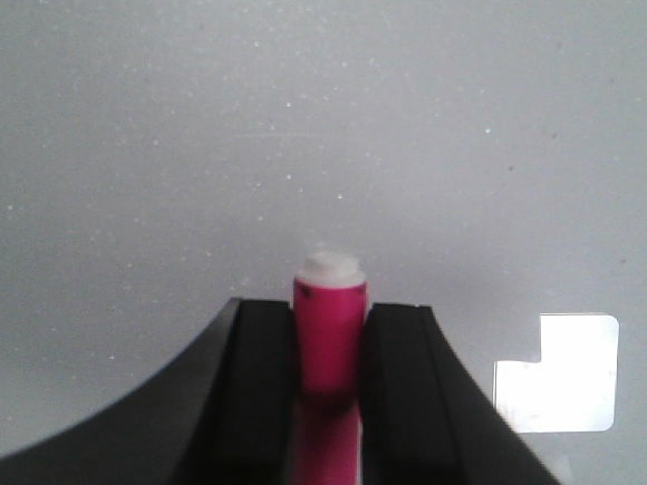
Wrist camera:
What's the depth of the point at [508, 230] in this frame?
about 127 millimeters
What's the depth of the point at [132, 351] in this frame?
about 130 millimeters
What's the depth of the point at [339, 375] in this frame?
about 112 millimeters
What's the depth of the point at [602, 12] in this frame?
about 120 millimeters
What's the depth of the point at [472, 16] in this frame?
about 120 millimeters
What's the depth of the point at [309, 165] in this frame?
about 124 millimeters
